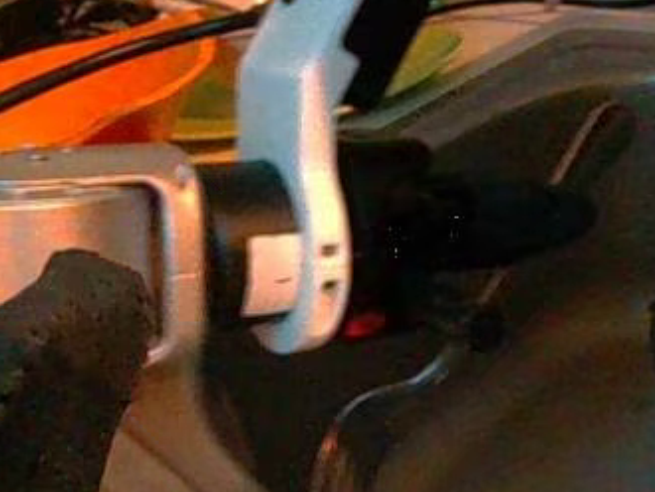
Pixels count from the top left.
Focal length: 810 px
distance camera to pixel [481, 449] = 44cm
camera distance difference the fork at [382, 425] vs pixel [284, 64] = 20cm
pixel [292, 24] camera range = 22cm
